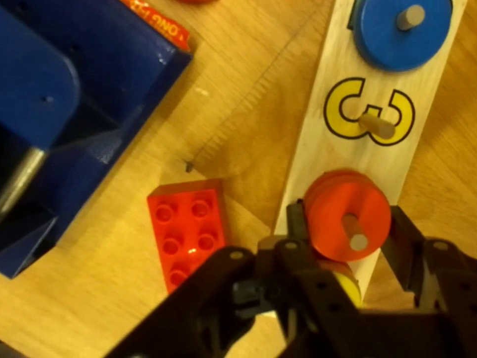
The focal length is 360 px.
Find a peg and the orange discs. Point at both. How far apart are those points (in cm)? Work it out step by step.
Peg: pixel (358, 241), depth: about 14.7 cm
Orange discs: pixel (333, 216), depth: about 15.6 cm
Gap in the image plane: about 1.3 cm
Depth gap = 15.6 - 14.7 = 0.9 cm
Total distance = sqrt(gap in the image plane^2 + depth gap^2) = sqrt(1.3^2 + 0.9^2) = 1.6 cm
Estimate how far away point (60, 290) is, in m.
0.195
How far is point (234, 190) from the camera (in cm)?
18.2
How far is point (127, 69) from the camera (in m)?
0.136
